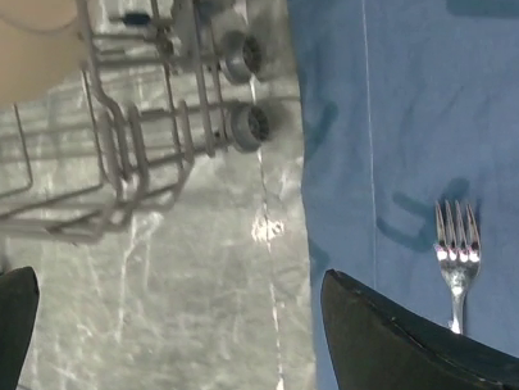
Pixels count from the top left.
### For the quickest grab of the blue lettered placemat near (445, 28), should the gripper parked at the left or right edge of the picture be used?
right

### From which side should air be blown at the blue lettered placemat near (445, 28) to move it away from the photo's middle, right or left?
left

